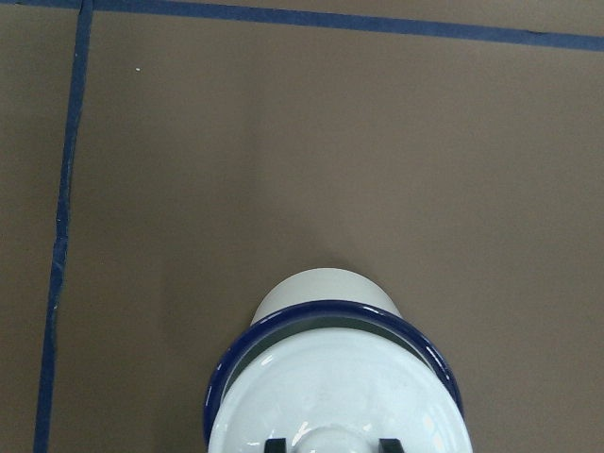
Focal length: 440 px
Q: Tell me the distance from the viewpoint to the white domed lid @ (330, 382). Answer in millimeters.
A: Around 155 millimeters.
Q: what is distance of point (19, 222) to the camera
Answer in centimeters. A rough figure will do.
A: Its depth is about 30 centimeters.
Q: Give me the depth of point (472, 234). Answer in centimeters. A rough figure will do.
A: Its depth is about 29 centimeters.
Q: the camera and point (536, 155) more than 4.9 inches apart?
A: yes
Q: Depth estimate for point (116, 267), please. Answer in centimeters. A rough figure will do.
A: Somewhere near 30 centimeters.
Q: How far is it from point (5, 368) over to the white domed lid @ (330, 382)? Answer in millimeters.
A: Close to 260 millimeters.
